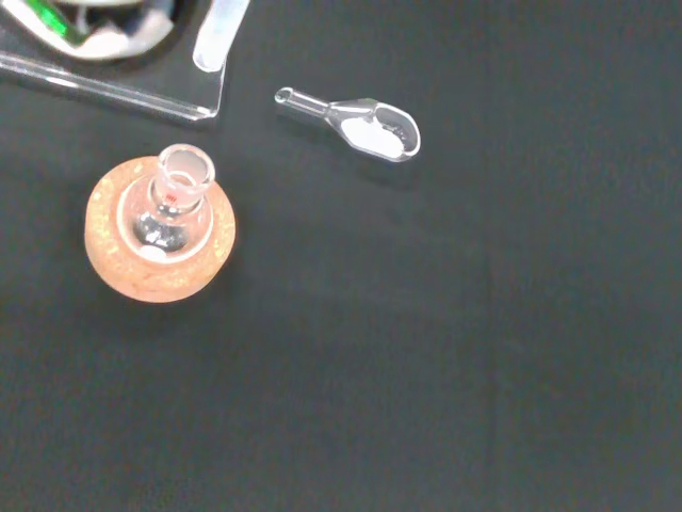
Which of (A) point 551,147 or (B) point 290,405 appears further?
(A) point 551,147

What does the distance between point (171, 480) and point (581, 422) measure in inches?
11.28

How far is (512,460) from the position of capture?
436mm

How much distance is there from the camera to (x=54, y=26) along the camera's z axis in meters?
0.39

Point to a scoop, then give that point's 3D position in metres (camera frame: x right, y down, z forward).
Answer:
(368,123), at (0.017, -0.094, 0.456)

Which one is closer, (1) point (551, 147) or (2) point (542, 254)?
(2) point (542, 254)

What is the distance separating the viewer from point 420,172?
47.7 centimetres

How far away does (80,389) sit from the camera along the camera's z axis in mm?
344

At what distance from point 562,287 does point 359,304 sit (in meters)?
0.17

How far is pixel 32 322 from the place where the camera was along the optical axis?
0.34 meters

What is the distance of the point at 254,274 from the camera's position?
0.40 meters

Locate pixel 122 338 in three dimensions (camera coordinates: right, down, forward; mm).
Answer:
(-122, 45, 360)

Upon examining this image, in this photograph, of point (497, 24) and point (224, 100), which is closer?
point (224, 100)

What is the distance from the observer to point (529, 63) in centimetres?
55.9

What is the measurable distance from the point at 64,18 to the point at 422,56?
260 mm

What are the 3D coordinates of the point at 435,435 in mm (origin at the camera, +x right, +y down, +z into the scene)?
(58, 115, 418)

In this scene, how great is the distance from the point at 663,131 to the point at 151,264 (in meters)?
0.49

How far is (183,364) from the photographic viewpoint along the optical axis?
36.9 centimetres
